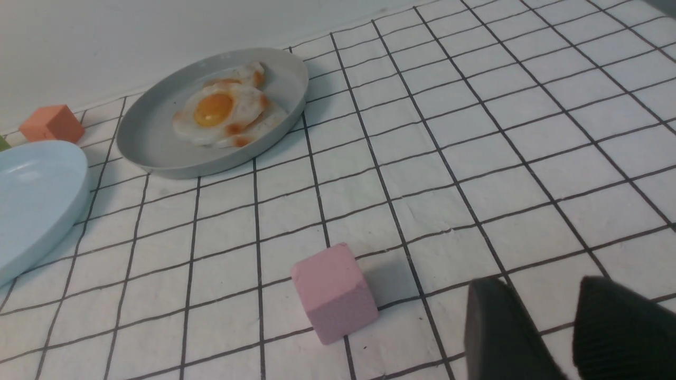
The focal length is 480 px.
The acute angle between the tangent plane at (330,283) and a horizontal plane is 1 deg.
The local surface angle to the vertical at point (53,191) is 88 deg.
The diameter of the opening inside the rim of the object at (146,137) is 0.18 metres.
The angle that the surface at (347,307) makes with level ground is 89 deg.
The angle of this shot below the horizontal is 42 deg.
